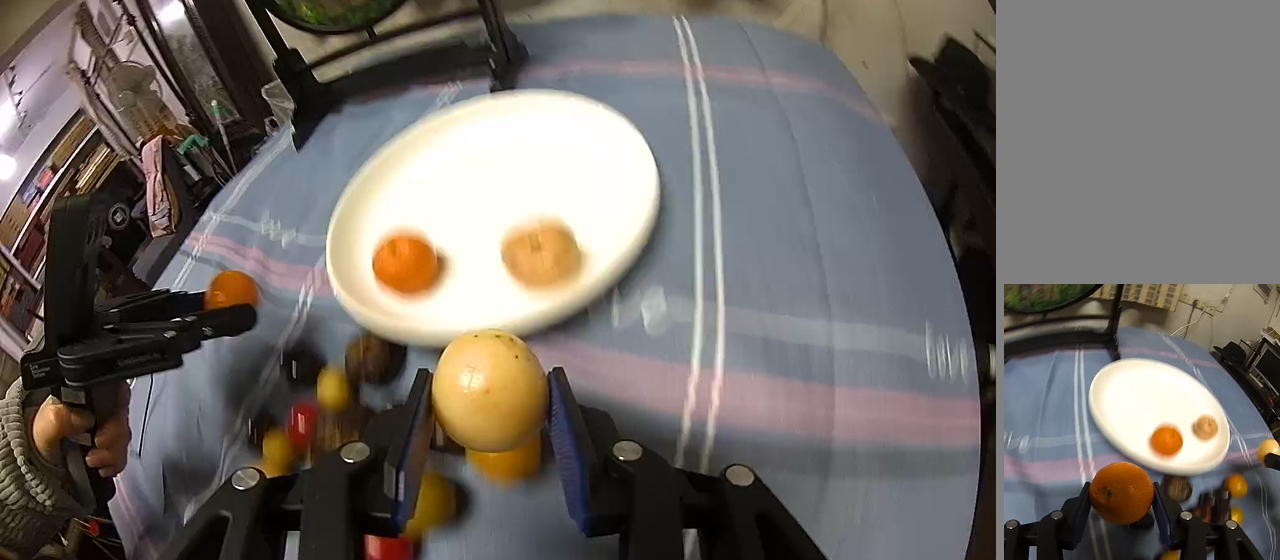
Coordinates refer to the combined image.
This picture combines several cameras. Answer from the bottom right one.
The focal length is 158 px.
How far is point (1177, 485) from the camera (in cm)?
18.3
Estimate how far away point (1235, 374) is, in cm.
85.1
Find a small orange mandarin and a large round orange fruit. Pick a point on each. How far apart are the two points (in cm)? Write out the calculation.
Small orange mandarin: at (1167, 440), depth ≈ 19.4 cm
Large round orange fruit: at (1121, 493), depth ≈ 9.4 cm
Offset in the image plane ≈ 6.8 cm
Depth offset = 19.4 - 9.4 = 10.0 cm
Total distance = √(offset in the image plane² + depth offset²) = √(6.8² + 10.0²) = 12.1 cm
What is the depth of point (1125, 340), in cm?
40.8
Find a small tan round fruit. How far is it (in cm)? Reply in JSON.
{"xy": [1206, 428], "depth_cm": 23.0}
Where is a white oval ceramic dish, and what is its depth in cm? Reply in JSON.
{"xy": [1129, 390], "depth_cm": 28.1}
